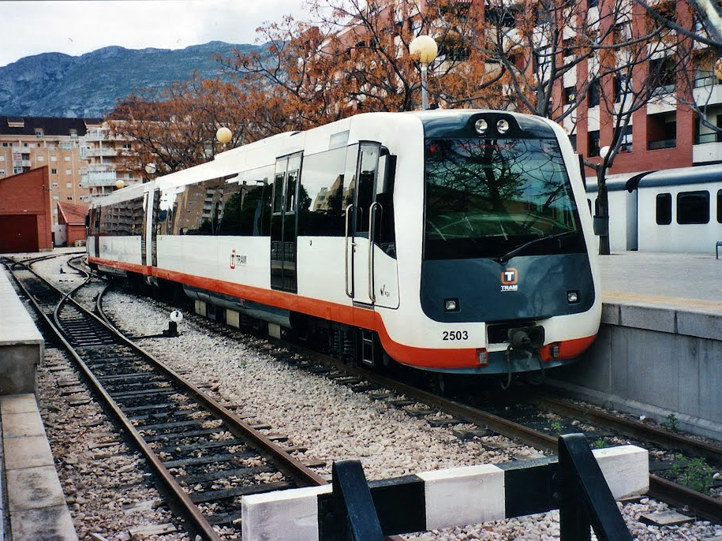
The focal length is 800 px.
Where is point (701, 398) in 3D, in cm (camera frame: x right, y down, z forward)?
(300, 113, 701)

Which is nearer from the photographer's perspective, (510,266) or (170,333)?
(510,266)

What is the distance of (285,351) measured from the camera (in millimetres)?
12186

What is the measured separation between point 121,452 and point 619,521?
18.1 feet

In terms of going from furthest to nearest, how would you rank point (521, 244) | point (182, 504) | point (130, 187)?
point (130, 187) → point (521, 244) → point (182, 504)

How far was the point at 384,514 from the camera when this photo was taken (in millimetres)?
2400

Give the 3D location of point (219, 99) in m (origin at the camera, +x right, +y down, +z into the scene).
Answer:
(-6.69, -8.10, 38.09)

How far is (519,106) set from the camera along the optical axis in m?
25.6

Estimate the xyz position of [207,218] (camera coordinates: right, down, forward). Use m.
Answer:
(-2.87, -0.96, 15.00)

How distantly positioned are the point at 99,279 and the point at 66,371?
2123cm

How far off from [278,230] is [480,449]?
215 inches

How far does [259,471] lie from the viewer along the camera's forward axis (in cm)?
630

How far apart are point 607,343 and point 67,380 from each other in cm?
674

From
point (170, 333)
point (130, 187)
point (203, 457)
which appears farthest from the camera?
point (130, 187)

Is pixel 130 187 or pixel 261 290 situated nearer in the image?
pixel 261 290

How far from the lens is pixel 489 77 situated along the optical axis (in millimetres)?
27677

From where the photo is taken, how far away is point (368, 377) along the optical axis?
9.73 m

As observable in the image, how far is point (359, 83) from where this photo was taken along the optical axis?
22363 millimetres

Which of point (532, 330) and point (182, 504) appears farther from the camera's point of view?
point (532, 330)

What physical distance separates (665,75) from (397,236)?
15257mm

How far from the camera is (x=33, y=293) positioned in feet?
80.4

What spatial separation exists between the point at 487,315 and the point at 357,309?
5.40ft

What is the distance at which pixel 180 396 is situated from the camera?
30.2 ft
